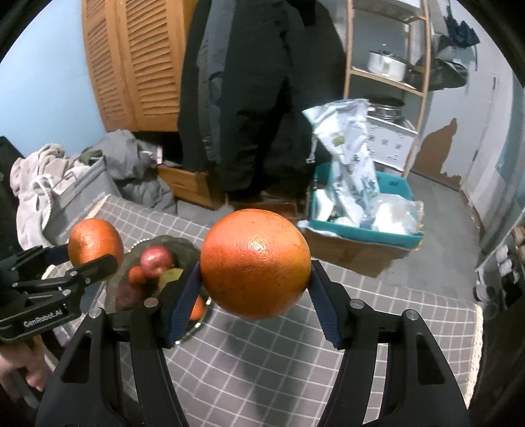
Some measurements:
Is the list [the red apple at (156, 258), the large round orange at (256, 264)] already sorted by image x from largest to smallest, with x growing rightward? No
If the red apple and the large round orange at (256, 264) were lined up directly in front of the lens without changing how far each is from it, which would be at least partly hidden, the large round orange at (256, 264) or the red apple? The red apple
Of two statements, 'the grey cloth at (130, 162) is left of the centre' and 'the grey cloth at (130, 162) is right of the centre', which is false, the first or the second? The second
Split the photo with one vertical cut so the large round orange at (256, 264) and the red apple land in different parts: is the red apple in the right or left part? Left
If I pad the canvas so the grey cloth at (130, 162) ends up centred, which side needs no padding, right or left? Right
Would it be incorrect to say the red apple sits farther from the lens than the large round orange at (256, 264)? No
